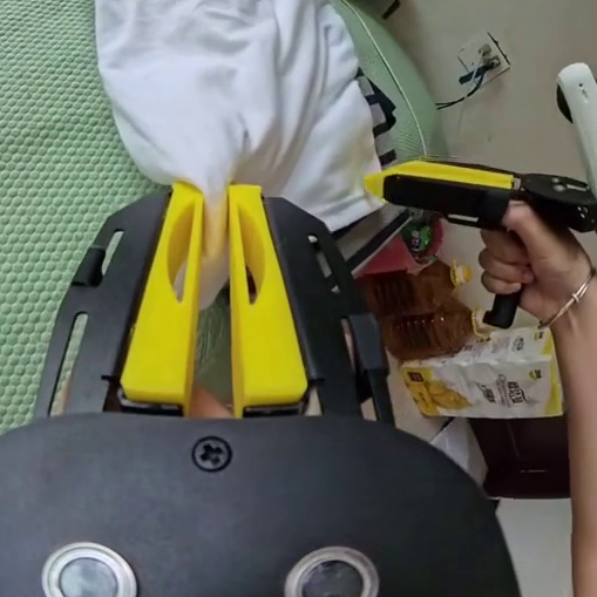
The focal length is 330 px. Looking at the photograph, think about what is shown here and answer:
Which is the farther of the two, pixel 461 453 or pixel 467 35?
pixel 461 453

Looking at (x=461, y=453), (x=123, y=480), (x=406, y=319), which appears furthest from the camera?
(x=461, y=453)

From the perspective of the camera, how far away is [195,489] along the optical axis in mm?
50

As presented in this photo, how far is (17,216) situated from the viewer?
16.3cm

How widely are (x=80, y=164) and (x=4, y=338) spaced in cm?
14.3

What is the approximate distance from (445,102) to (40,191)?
91.6 centimetres

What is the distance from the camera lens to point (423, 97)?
60.5 centimetres

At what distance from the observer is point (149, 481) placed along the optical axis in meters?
0.049

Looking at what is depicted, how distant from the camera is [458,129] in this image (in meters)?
0.761

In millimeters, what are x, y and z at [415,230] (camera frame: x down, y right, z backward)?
(-166, 321, -862)

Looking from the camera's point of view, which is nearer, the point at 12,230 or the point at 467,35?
the point at 12,230

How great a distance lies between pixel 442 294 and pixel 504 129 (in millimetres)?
518

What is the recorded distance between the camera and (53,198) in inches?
7.08

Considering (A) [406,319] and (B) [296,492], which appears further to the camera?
(A) [406,319]

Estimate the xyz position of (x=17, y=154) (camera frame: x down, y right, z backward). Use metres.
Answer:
(-0.093, -0.200, -0.159)

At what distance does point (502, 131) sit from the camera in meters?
0.697

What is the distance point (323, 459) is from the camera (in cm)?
5.8

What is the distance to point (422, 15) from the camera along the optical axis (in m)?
0.605

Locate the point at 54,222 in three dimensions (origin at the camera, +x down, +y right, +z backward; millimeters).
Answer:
(-45, -168, -181)

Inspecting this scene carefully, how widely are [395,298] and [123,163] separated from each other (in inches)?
39.52

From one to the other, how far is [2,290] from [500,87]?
974 mm

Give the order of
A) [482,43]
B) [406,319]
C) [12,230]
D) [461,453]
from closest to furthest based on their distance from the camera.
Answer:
1. [12,230]
2. [482,43]
3. [406,319]
4. [461,453]
